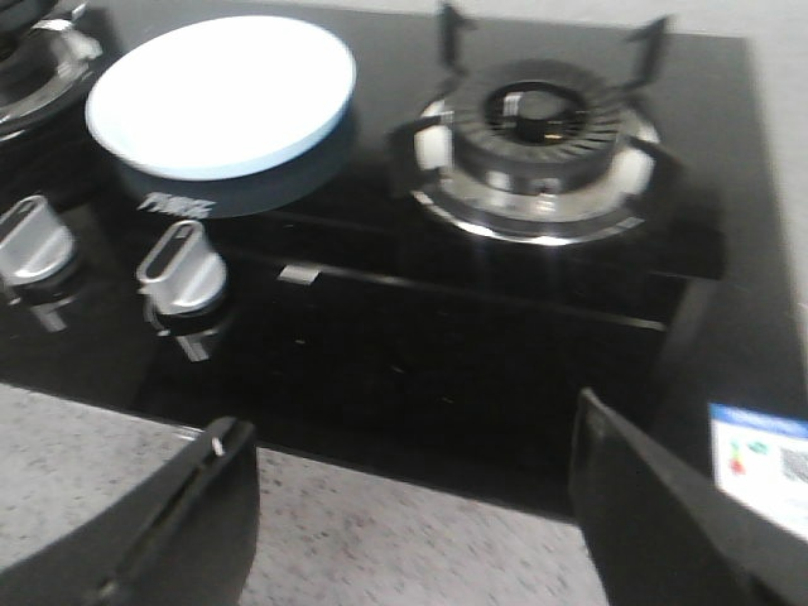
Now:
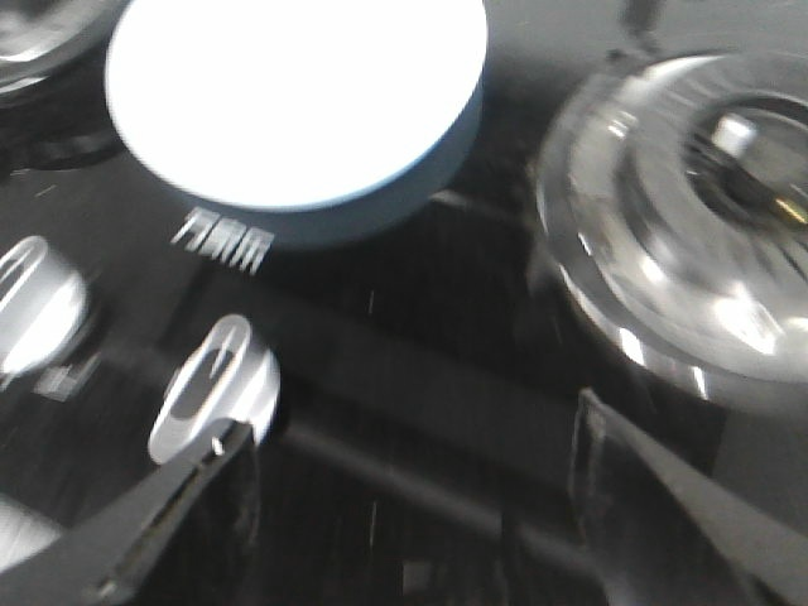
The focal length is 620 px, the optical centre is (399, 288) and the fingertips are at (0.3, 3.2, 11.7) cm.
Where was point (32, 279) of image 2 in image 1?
[34, 221]
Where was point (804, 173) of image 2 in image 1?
[557, 112]
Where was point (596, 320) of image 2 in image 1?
[444, 216]
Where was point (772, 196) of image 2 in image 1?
[542, 134]
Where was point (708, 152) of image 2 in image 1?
[502, 122]
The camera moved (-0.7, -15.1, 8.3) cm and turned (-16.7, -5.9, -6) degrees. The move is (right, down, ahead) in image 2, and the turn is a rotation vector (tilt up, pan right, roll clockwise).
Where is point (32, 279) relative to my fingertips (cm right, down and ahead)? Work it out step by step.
Same point in image 1: (34, 221)
Lens distortion: small
Corrected for the turn = (34, 221) rotated by (16.7, 5.9, 6) degrees = (108, -1)
Shift in y = -1 - 279 = -280 px
Pixels from centre = -1 - 288 = -289 px
Depth = (focal length * move down - pixels from centre * move ahead) / shift = (620 * (-15.1) - (-289) * 8.3) / (-280) = (-9362 - (-2398.7)) / (-280) = -6963.3 / (-280) = 24.9 cm
Right of the camera: about -14.6 cm
Down from the camera: about -0.3 cm
From the fingertips = (right, down, depth) - fingertips = (-14.6, -0.3, 24.9) - (0.3, 3.2, 11.7) = (-14.9, -3.5, 13.2) cm
Between the fingers? no
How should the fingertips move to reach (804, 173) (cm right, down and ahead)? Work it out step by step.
Same point in image 1: (557, 112)
Lens distortion: small
Corrected for the turn = (557, 112) rotated by (16.7, 5.9, 6) degrees = (687, -93)
Shift in y = -93 - 173 = -266 px
Pixels from centre = -93 - 288 = -381 px
Depth = (focal length * move down - pixels from centre * move ahead) / shift = (620 * (-15.1) - (-381) * 8.3) / (-266) = (-9362 - (-3162.3)) / (-266) = -6199.7 / (-266) = 23.3 cm
Right of the camera: about 15.0 cm
Down from the camera: about -4.3 cm
From the fingertips = (right, down, depth) - fingertips = (15.0, -4.3, 23.3) - (0.3, 3.2, 11.7) = (14.7, -7.5, 11.6) cm
Between the fingers? no
